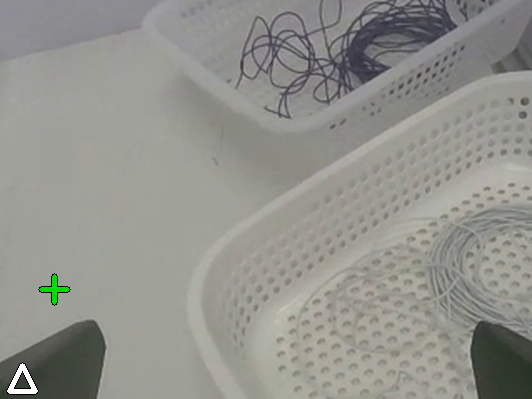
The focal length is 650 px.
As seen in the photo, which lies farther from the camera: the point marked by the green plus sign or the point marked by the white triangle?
point marked by the green plus sign
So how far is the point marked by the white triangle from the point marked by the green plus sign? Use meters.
0.504
